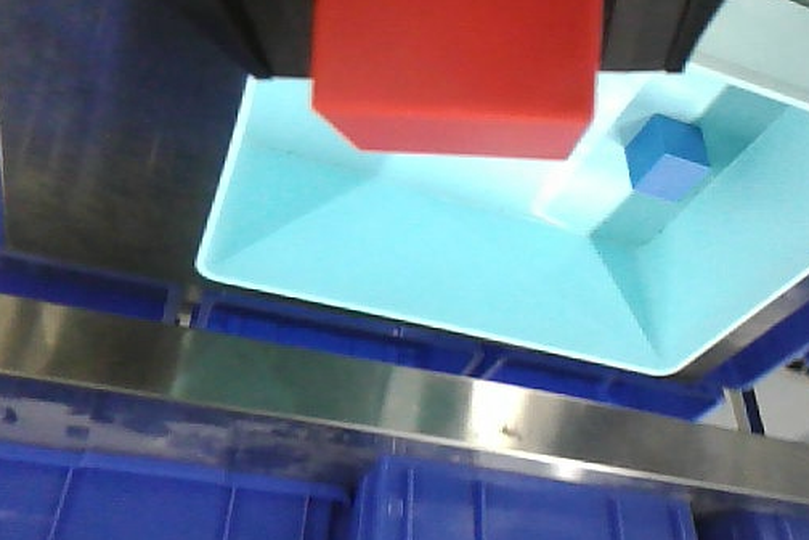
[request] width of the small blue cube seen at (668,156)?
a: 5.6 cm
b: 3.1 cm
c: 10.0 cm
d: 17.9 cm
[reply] a
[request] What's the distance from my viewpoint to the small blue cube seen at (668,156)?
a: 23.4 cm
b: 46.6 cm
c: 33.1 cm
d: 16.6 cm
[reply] b
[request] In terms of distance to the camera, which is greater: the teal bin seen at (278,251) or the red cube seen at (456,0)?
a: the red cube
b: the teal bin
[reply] b
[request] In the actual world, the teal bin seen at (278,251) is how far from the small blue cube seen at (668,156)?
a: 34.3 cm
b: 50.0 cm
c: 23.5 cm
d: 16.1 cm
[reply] c
